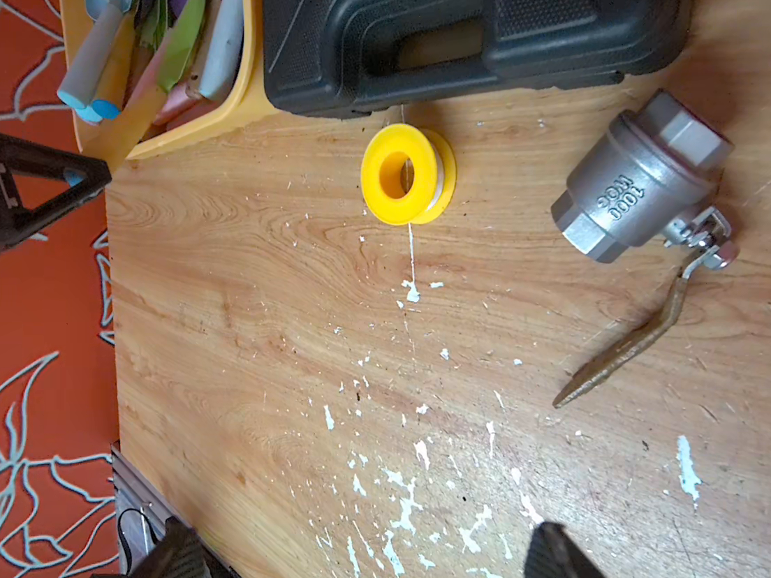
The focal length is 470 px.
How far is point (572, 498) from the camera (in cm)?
26.5
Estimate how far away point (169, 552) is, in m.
0.084
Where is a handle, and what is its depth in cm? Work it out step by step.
Pixel: (83, 71)
Edges: (69, 106), (117, 5)
Size in pixels = sqrt((117 - 69)^2 + (106 - 5)^2) = 112 px
Real size: about 11.3 cm
Depth = focal length * real size / size in pixels = 470 * 11.3 / 112 = 47.4 cm
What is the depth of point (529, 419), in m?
0.277
